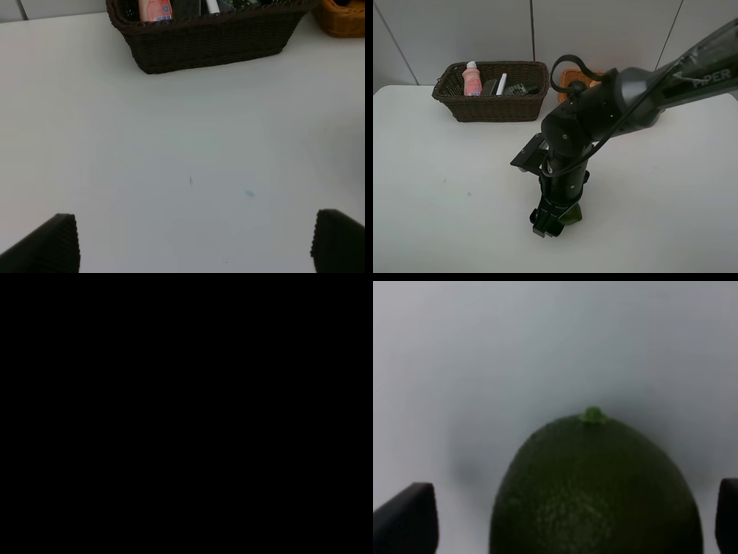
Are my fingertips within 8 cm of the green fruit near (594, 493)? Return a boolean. true
